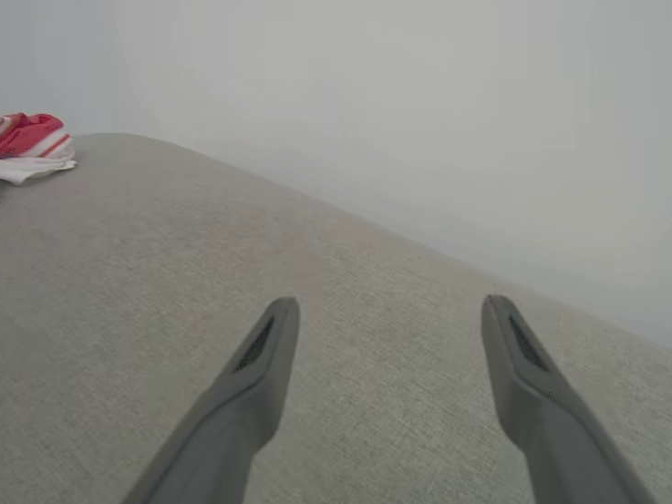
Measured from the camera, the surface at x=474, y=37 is 39.5 cm away.
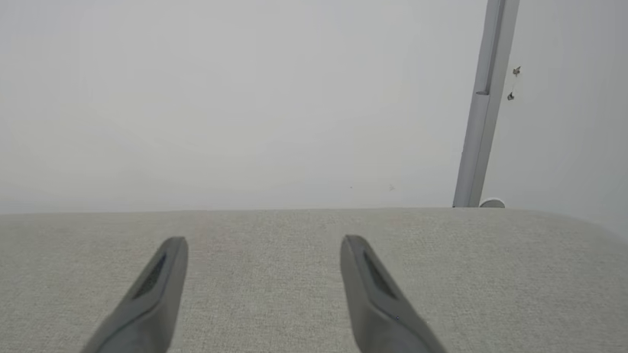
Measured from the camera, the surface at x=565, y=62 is 65.3 cm away.
